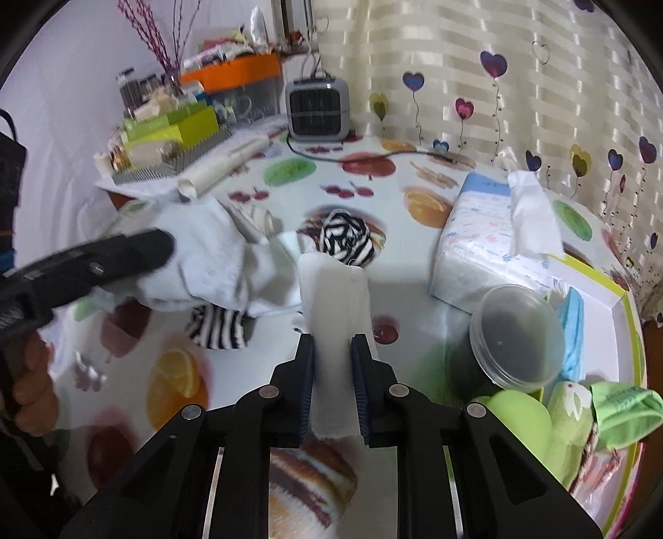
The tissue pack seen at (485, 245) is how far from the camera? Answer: 5.8 inches
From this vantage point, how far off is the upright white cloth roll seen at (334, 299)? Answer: 5.1 inches
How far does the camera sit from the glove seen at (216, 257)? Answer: 4.5 inches
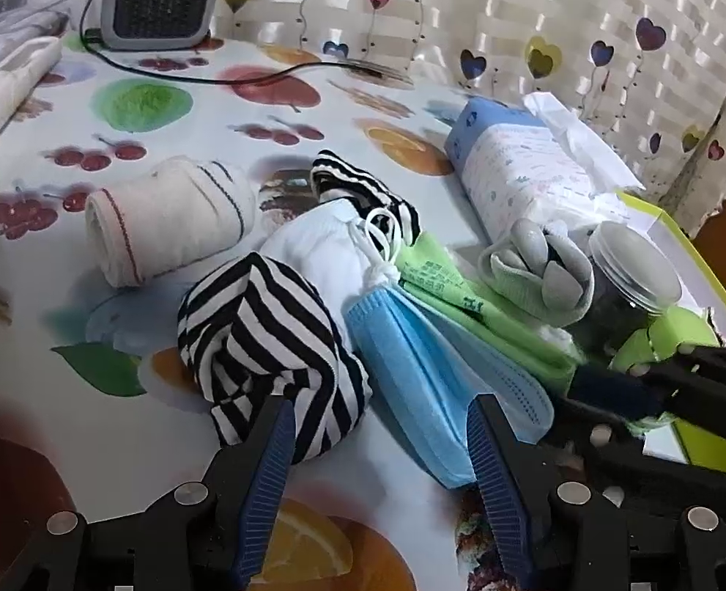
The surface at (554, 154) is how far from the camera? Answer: 11.1 inches
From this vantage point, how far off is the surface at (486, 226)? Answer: 11.7 inches
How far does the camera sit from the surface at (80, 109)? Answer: 10.7 inches
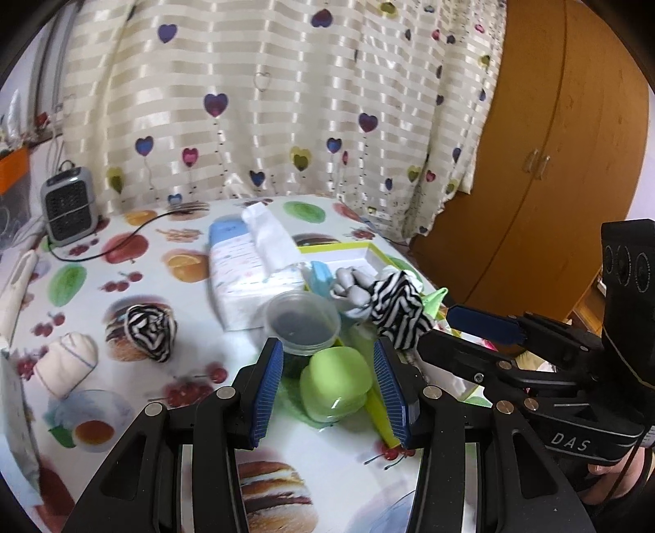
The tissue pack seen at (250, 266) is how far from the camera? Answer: 9.6 inches
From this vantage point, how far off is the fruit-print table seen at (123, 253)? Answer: 12.0 inches
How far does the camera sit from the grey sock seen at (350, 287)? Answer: 9.8 inches
